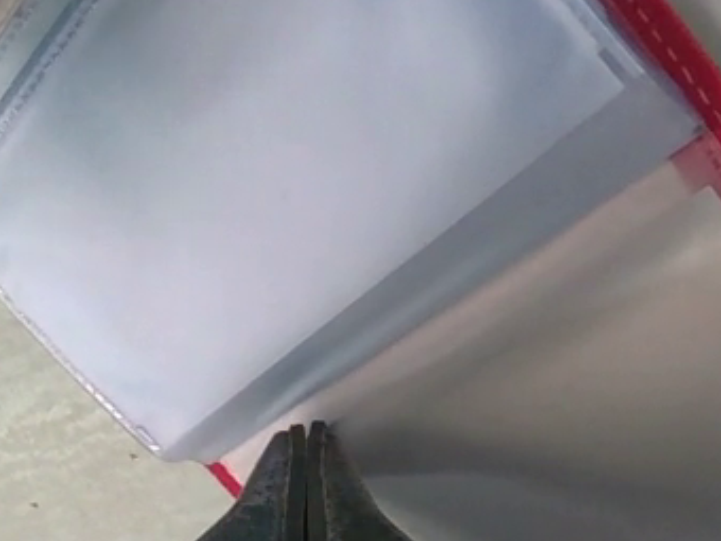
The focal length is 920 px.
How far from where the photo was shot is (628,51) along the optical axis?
0.11 meters

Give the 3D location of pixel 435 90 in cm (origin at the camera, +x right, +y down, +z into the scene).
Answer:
(0.9, -2.2, 11.4)

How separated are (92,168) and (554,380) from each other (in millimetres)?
73

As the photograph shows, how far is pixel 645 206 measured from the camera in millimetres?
116

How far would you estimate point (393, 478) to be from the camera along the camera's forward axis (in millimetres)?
144

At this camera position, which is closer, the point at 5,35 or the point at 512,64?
the point at 512,64

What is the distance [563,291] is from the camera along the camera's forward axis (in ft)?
0.41

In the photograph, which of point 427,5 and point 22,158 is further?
point 22,158

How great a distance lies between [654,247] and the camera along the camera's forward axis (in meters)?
0.12

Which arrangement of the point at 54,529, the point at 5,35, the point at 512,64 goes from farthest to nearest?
the point at 54,529, the point at 5,35, the point at 512,64

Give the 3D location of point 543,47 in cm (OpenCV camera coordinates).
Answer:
(2.1, -2.5, 10.9)

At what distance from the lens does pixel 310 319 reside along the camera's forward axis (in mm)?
131

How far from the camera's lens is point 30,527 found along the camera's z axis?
18.9 centimetres

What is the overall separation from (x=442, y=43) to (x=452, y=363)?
46 millimetres

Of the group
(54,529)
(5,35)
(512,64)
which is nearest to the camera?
(512,64)

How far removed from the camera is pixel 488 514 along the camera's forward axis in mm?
141

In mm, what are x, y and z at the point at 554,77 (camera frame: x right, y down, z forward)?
(22, -22, 110)

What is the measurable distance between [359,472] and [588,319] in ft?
0.15

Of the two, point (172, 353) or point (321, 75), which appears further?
point (172, 353)

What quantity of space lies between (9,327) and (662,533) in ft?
0.39

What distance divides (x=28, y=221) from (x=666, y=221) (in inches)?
3.63

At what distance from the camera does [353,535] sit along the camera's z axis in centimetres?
9.6

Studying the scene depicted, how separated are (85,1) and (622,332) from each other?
0.278 ft
